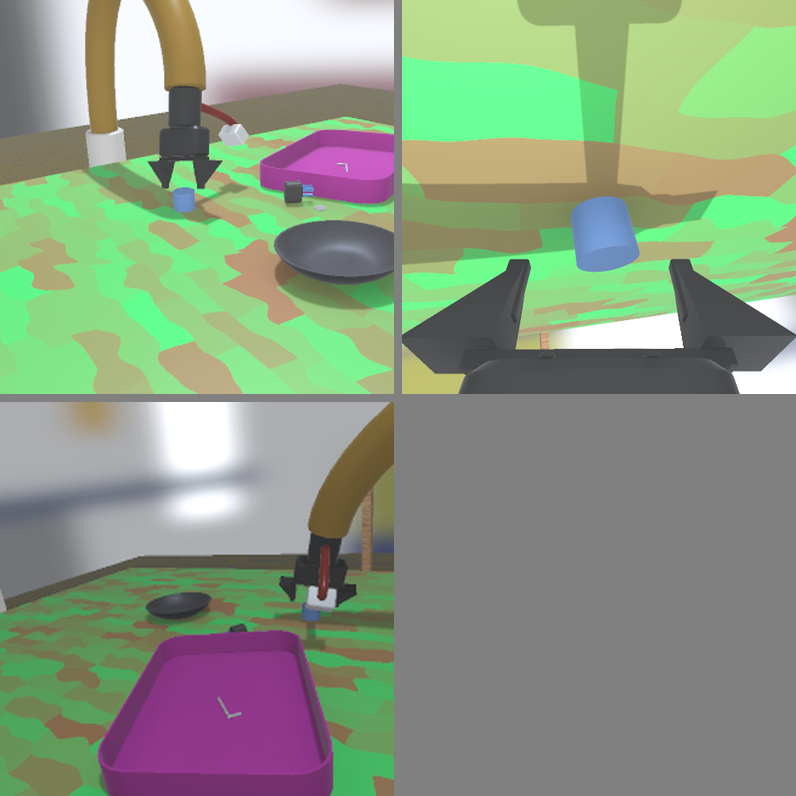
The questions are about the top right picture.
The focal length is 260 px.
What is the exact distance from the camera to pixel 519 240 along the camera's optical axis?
159 millimetres

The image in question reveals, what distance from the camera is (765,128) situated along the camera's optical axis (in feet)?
0.374

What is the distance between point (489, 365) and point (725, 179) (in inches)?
5.38

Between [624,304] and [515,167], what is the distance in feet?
1.047

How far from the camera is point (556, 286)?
247 mm

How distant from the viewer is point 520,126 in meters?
0.092

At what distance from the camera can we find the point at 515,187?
0.118m

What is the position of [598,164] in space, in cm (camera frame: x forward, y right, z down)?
(11.5, 0.0, -1.5)

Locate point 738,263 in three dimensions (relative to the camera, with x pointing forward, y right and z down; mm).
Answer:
(295, 161, 78)

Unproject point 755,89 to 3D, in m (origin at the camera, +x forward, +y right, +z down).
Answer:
(0.096, 0.059, -0.040)

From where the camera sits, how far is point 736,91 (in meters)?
0.095

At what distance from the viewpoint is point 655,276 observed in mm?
277

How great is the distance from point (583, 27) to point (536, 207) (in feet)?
0.285

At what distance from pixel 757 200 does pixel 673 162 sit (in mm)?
88

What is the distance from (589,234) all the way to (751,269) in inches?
11.78

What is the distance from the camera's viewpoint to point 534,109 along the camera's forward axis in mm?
87

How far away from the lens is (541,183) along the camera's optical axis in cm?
11.9
